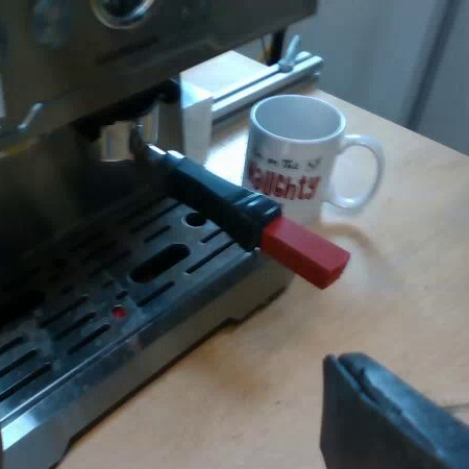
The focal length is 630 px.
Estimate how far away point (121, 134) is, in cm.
38.6
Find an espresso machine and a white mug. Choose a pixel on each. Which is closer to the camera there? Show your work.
Espresso machine: at (0, 226), depth: about 44.9 cm
White mug: at (285, 169), depth: about 54.7 cm
Depths: 44.9 < 54.7
Closer to the camera: espresso machine
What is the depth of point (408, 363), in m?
0.476
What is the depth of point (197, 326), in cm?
45.1
